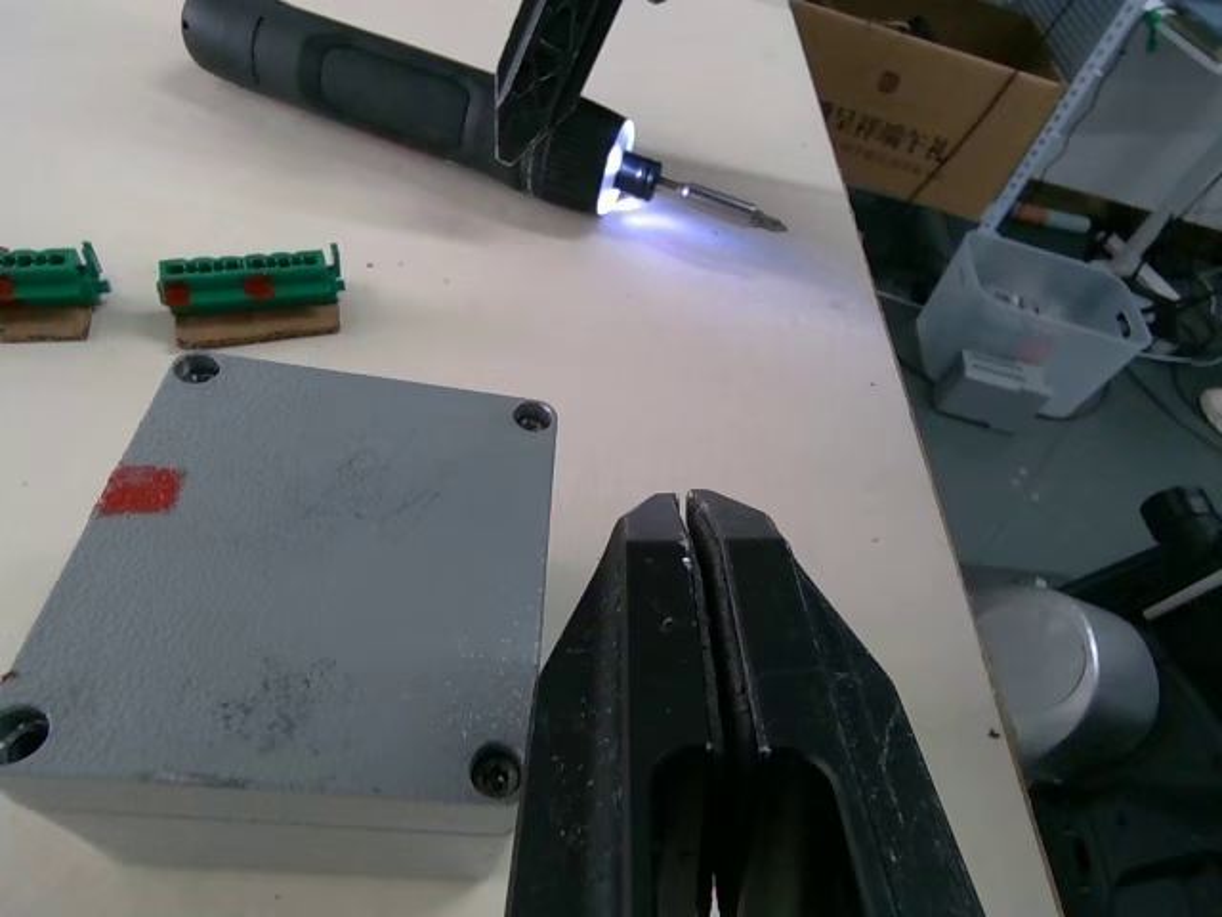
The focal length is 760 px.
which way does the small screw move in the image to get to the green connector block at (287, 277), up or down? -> up
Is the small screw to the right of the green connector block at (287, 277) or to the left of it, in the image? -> right
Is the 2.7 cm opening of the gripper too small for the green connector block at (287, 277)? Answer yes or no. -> no
